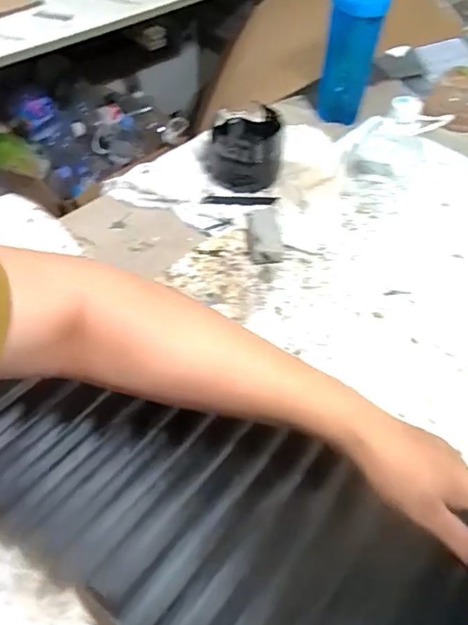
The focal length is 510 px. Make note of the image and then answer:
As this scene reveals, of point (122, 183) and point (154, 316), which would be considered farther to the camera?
point (122, 183)

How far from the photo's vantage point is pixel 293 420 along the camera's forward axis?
1.096 ft

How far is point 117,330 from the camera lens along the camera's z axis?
304 millimetres

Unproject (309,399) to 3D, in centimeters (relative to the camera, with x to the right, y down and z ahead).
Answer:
(4.9, 5.5, 33.1)

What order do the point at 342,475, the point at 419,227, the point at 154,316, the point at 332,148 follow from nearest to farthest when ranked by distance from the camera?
1. the point at 154,316
2. the point at 342,475
3. the point at 419,227
4. the point at 332,148

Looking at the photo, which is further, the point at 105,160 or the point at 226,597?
the point at 105,160

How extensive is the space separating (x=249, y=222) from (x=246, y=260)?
0.200 feet

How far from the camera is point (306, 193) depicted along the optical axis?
0.684m

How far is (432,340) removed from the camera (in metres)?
0.569

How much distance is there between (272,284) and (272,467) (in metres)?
0.254

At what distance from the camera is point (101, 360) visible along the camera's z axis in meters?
0.312

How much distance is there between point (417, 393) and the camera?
20.68 inches

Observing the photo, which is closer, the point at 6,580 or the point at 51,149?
the point at 6,580

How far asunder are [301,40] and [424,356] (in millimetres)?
782

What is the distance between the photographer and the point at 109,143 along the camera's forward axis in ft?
4.701

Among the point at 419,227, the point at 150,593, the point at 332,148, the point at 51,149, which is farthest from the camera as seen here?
the point at 51,149

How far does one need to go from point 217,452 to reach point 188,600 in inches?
3.91

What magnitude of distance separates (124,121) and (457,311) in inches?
43.71

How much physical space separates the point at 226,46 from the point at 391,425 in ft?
5.626

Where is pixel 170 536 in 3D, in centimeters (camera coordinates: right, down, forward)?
(-4.5, 16.0, 38.6)

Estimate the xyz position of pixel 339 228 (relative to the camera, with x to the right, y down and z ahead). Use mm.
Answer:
(141, -113, 670)

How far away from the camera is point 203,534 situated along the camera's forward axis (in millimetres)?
388

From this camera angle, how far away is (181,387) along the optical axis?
1.064ft
